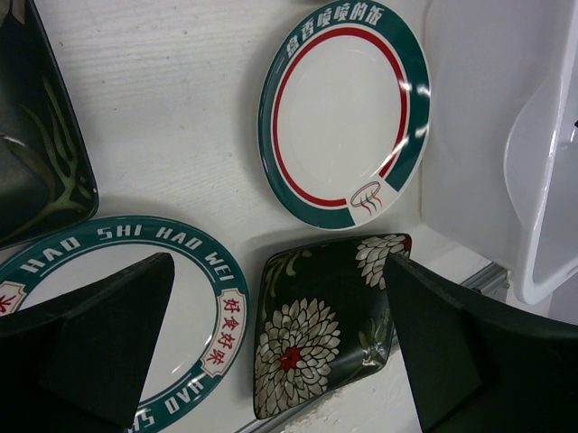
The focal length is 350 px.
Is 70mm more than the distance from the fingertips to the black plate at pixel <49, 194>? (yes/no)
No.
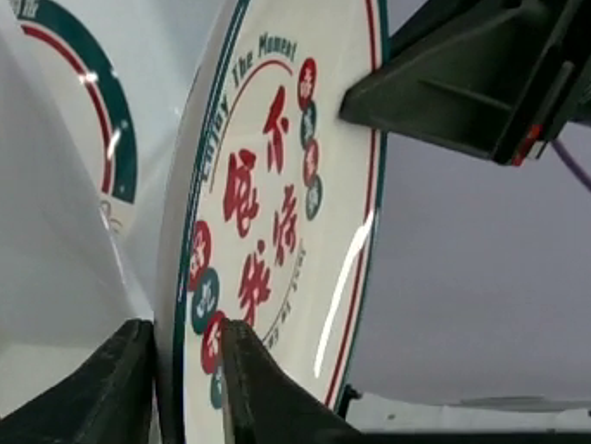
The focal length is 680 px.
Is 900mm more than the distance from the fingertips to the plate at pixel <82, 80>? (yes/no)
Yes.
